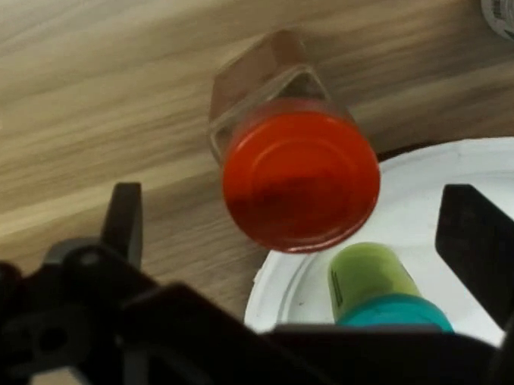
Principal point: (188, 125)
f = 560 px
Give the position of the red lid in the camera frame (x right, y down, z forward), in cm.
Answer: (3.1, 1.2, 15.3)
